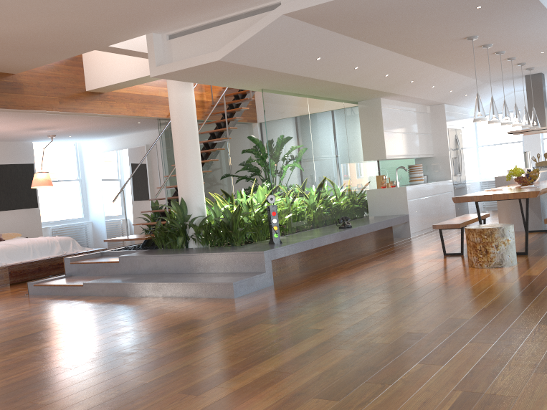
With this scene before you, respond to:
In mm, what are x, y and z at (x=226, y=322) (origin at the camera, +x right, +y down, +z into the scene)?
(-370, 919, 4945)

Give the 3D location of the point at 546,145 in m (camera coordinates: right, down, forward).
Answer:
(5.83, -1.28, 13.95)

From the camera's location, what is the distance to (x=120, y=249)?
886 centimetres

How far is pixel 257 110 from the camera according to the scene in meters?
12.2

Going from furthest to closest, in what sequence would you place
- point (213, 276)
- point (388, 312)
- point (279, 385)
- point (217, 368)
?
point (213, 276) → point (388, 312) → point (217, 368) → point (279, 385)

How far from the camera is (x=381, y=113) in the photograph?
10315 mm

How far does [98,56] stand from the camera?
27.5 ft

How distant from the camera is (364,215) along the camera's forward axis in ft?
34.3

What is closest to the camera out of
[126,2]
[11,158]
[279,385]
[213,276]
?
[279,385]

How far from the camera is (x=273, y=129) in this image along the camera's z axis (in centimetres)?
818

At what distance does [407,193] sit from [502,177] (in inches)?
56.0

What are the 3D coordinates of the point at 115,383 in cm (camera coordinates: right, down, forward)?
(-90, 101, 357)

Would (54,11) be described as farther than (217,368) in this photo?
Yes

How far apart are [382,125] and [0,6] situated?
659cm

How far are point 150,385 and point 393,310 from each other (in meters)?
2.10

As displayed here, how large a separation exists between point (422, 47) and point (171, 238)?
3.87m

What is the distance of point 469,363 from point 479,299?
5.46ft

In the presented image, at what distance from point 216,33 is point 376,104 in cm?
473

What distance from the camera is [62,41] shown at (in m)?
6.37

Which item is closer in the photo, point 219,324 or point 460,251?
point 219,324

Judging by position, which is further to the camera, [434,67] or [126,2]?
[434,67]

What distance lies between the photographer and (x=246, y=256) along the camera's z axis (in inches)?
261

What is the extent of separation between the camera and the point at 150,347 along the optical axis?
14.2 feet
